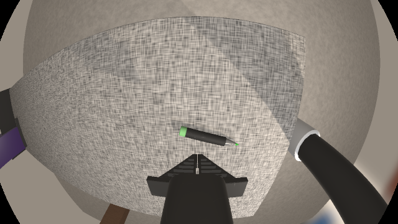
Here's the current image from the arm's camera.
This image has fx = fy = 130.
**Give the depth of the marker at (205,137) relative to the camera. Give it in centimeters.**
Somewhere near 22.5 centimeters.

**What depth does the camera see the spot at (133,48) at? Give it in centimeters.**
Depth: 19.3 centimeters.

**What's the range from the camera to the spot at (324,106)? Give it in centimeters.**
It's 112.4 centimeters away.

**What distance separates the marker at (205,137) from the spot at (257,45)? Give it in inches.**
Straight line: 7.2 inches.

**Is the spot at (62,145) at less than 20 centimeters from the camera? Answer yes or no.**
No

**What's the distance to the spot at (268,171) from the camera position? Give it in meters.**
Approximately 0.276 meters.

